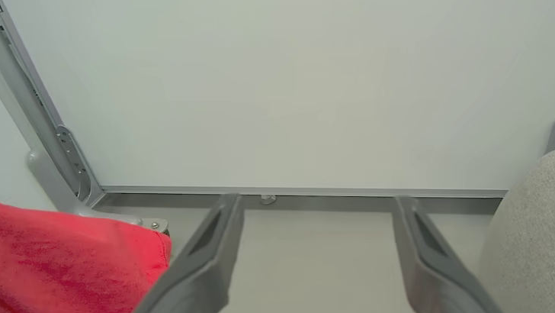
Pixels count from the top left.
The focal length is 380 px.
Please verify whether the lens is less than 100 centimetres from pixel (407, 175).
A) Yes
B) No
A
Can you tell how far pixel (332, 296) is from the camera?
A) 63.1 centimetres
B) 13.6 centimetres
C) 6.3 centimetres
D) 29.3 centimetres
A
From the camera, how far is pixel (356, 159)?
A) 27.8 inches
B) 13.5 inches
A
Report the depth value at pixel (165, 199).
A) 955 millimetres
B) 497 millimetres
A
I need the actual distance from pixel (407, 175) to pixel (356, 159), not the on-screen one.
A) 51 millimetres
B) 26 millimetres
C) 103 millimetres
C
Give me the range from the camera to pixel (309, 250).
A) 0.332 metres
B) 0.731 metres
B
